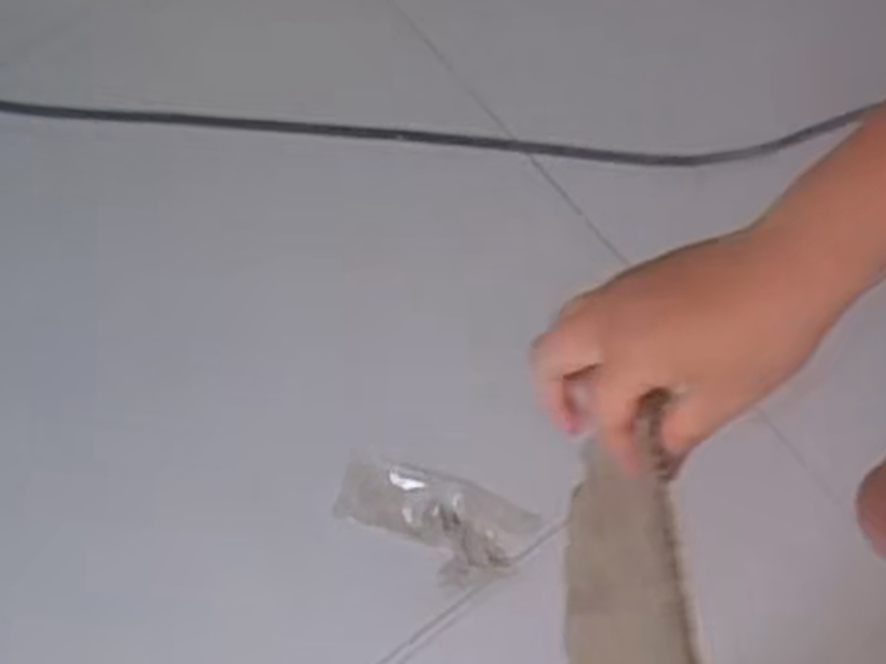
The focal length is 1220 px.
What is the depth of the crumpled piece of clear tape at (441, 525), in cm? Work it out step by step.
Edge pixels: (346, 468), (517, 559)
Physical span ≈ 19.3 cm
Span in pixels = √((517 − 346)² + (559 − 468)²) = 194 px
Depth = focal length × physical span / span in pixels = 1220 × 19.3 / 194 = 121.4 cm
